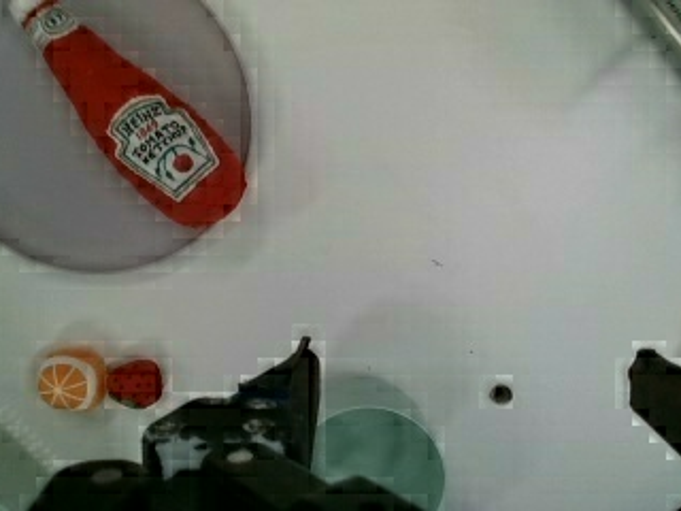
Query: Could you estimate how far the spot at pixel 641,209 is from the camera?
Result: Roughly 52.5 cm.
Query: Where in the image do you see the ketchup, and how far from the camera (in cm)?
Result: 139,133, 45.5 cm
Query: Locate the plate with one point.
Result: 11,182
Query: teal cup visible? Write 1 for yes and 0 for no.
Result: 1
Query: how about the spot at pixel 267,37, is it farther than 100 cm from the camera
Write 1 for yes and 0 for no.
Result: 0
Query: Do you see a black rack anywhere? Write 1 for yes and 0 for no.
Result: 0
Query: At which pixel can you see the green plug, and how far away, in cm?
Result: I can't spot any green plug.
